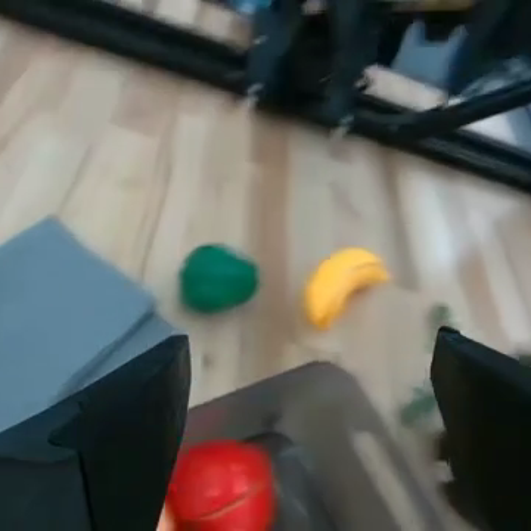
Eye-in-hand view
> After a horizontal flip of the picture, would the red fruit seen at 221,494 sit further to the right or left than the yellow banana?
right
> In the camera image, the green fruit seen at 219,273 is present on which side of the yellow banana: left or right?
left
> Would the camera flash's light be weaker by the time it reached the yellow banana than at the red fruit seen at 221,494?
yes
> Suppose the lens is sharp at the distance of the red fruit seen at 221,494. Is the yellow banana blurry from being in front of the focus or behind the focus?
behind the focus
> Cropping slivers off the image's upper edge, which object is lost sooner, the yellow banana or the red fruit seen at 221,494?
the yellow banana
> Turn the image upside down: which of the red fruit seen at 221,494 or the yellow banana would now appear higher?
the red fruit
